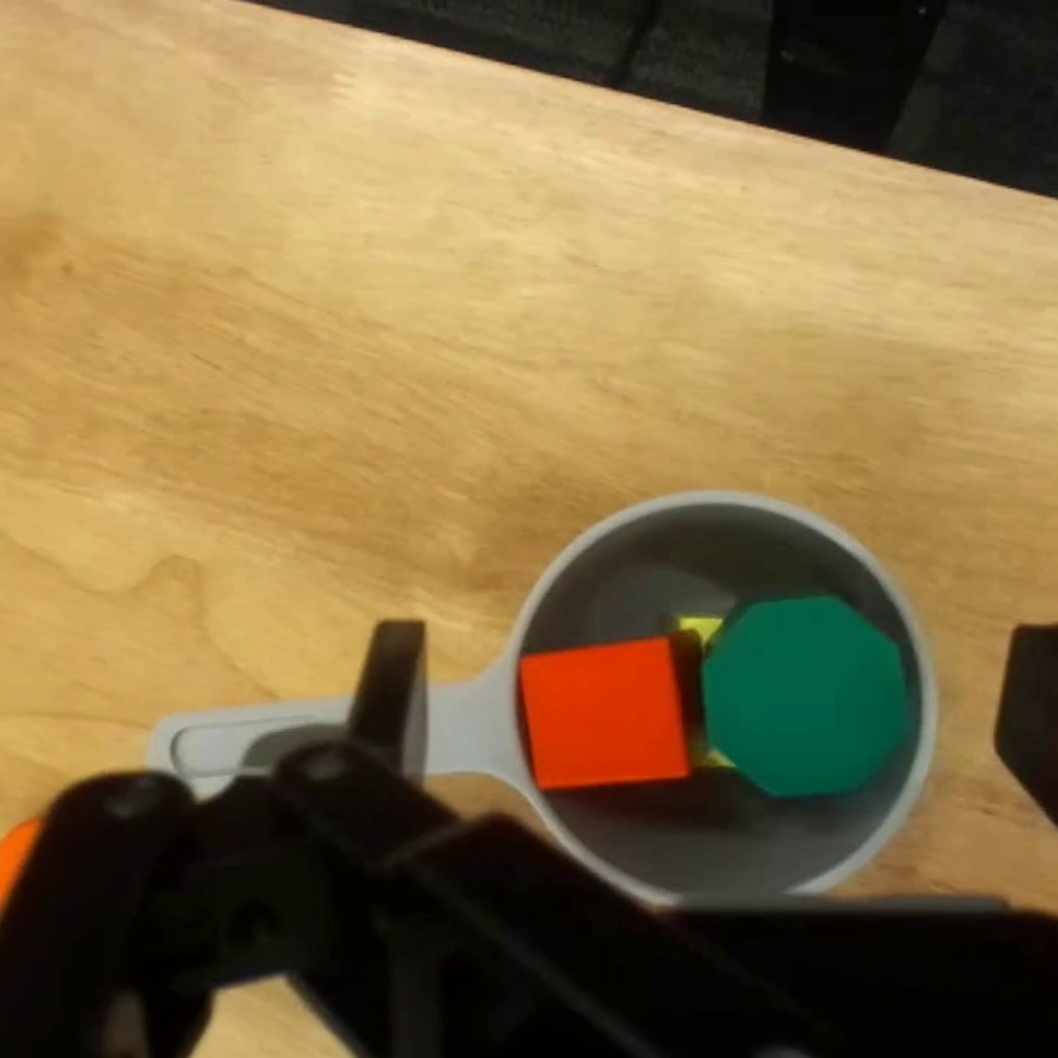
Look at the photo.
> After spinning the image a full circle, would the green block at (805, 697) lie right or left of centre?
right
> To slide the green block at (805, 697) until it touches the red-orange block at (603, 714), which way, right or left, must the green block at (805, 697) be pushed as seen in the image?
left
